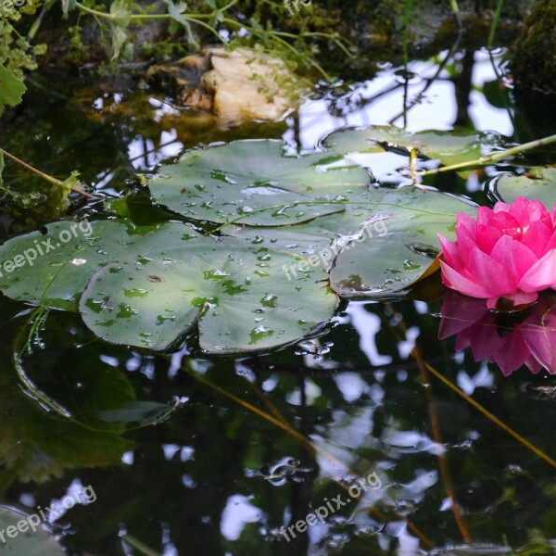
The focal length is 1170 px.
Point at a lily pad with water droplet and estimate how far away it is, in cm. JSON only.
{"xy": [206, 298], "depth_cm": 87.0}
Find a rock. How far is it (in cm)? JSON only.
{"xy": [232, 85], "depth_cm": 133.8}
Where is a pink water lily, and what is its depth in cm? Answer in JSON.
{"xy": [519, 254], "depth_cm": 86.6}
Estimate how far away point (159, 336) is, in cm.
84.2
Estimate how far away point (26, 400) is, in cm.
80.3
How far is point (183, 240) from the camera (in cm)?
94.8
